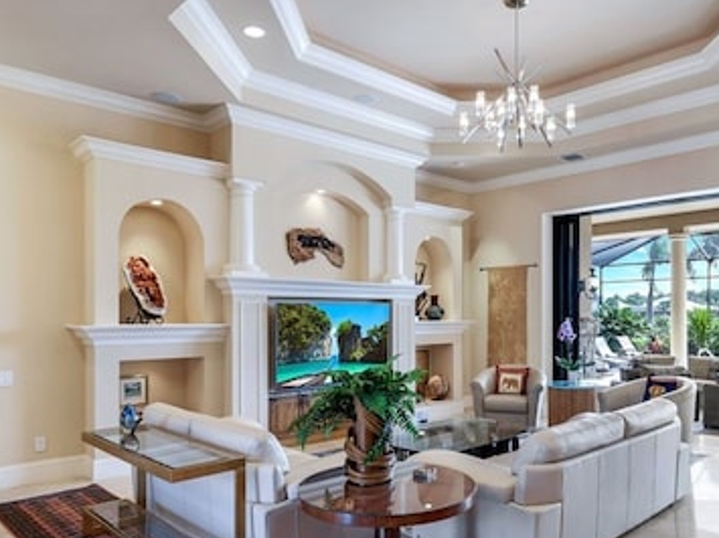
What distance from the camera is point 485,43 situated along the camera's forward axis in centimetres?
543

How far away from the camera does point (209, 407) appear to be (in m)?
5.81

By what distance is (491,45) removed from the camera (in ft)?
18.0

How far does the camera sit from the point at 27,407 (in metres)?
5.27

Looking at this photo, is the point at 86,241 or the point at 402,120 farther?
the point at 402,120

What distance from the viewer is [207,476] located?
313 cm

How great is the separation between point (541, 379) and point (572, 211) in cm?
228

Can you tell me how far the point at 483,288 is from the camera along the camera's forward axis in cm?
850

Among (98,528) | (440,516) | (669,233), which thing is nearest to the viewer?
(440,516)

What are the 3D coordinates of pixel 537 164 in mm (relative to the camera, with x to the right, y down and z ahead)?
(2360, -1342, 7772)

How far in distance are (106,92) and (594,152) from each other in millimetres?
5194

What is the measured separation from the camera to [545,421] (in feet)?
22.4

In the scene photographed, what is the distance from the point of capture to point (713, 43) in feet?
16.5

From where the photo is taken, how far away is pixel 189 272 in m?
6.20

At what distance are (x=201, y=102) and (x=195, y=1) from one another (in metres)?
1.39

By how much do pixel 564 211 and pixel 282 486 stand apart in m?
5.83

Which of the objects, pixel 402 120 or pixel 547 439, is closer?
pixel 547 439

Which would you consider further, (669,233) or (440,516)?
(669,233)

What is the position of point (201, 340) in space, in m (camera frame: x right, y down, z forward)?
(-1.49, 0.71, 5.82)

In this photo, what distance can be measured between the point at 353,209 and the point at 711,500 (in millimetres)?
4877

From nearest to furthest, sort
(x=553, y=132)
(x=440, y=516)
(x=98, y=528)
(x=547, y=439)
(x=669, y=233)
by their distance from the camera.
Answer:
(x=440, y=516) → (x=547, y=439) → (x=98, y=528) → (x=553, y=132) → (x=669, y=233)

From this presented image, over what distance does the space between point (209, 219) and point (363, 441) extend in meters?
3.68

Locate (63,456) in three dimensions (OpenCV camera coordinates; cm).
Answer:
(-261, 169, 542)
